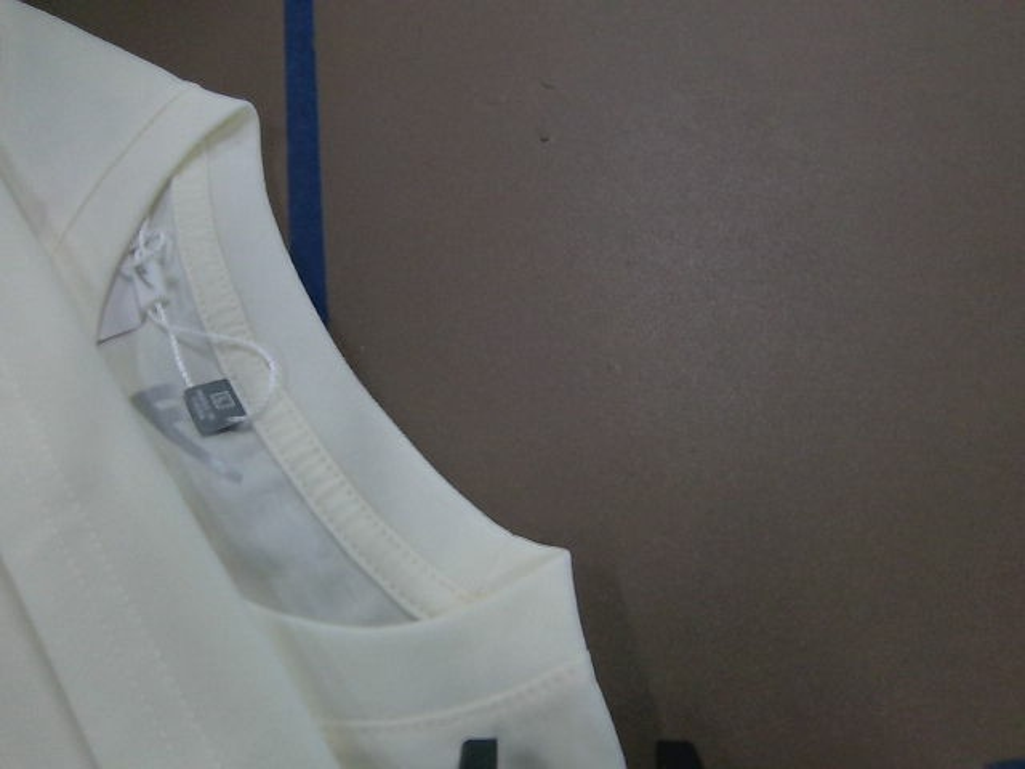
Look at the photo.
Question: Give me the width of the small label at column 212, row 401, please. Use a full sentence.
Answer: The true width of the small label at column 212, row 401 is 1.2 cm.

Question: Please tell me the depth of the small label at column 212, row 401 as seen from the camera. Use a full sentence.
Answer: The estimated depth of the small label at column 212, row 401 from the camera is 19.8 cm.

